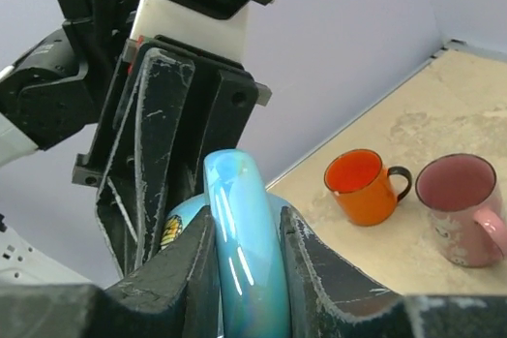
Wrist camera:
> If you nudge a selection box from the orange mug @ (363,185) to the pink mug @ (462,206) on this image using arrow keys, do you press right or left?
right
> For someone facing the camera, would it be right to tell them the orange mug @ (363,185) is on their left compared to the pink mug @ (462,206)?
no
